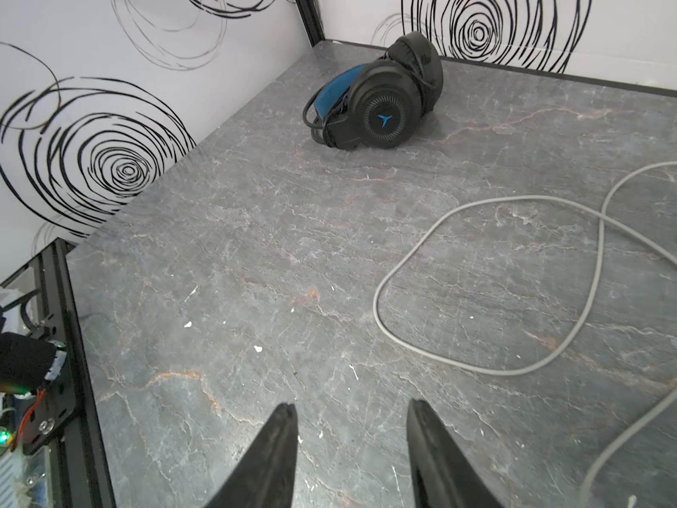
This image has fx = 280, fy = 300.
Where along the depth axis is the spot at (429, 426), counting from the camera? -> It's roughly 8 cm from the lens.
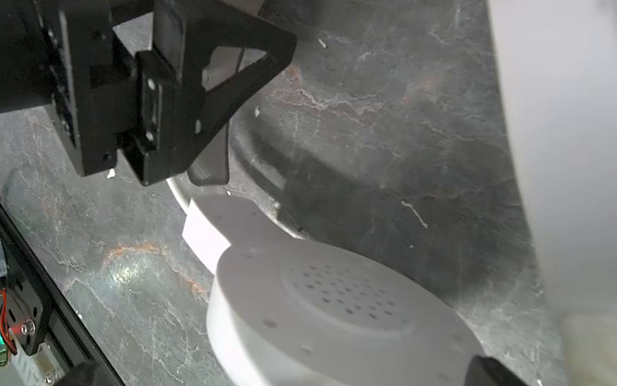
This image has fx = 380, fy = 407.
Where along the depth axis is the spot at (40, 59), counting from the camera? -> It's roughly 13 cm from the lens.
